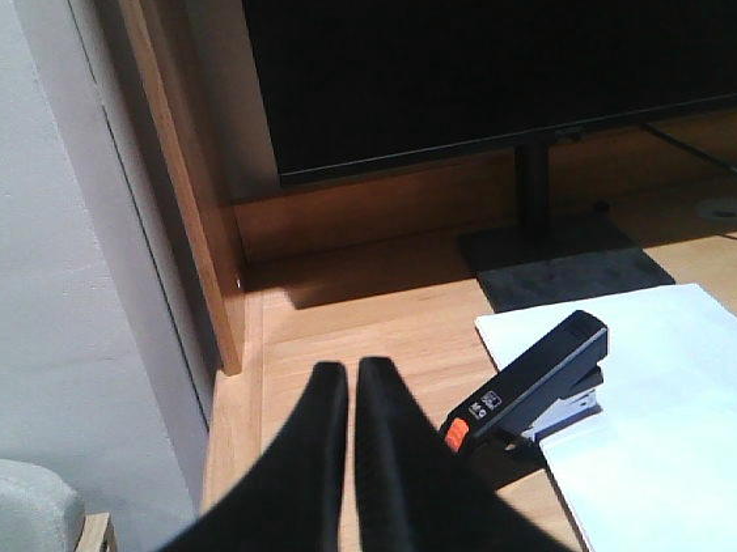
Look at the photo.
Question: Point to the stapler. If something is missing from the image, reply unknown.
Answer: 532,395

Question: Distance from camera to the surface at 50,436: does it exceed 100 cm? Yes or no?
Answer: no

